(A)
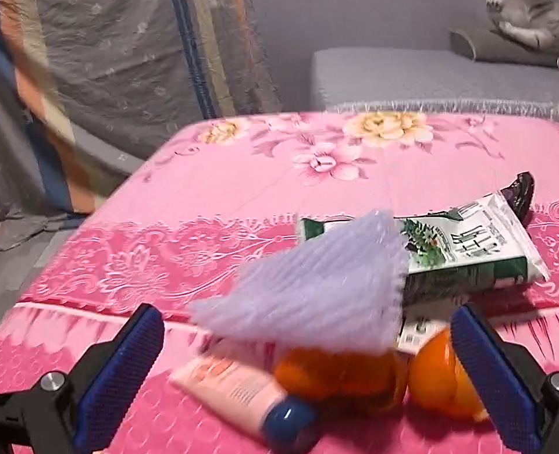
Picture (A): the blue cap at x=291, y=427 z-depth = 6.5 inches
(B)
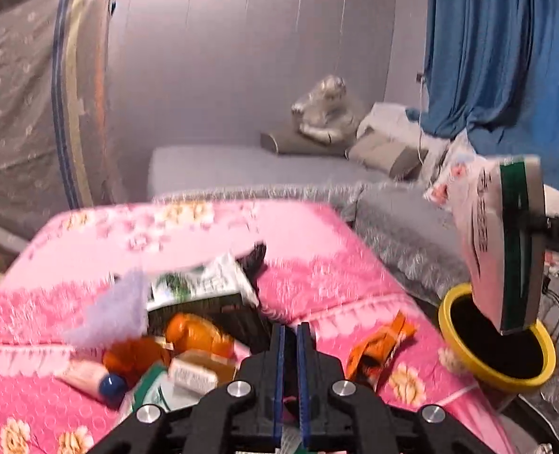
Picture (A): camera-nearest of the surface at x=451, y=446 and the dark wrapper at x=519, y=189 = The surface at x=451, y=446
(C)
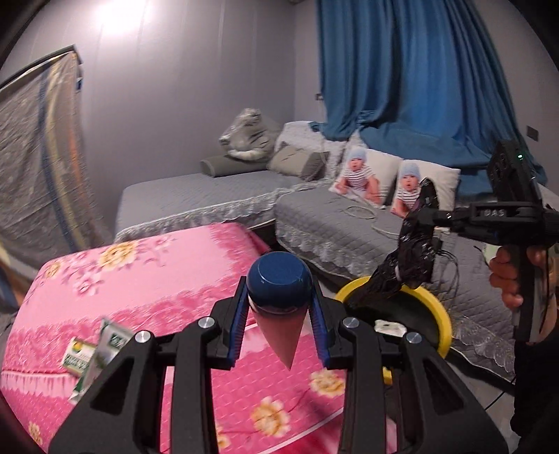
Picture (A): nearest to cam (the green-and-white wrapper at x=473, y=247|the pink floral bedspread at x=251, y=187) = The green-and-white wrapper
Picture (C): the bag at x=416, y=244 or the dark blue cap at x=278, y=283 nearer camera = The dark blue cap
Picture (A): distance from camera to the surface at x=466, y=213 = 9.4 inches
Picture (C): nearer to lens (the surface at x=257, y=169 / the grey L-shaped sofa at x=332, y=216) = The grey L-shaped sofa at x=332, y=216
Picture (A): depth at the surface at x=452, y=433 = 6.4 inches
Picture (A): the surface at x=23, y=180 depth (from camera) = 60.8 inches
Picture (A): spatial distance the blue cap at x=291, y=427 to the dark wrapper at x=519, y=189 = 11.0 inches
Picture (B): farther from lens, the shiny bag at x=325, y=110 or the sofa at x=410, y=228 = The shiny bag
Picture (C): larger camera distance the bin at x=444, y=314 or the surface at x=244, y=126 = The surface at x=244, y=126
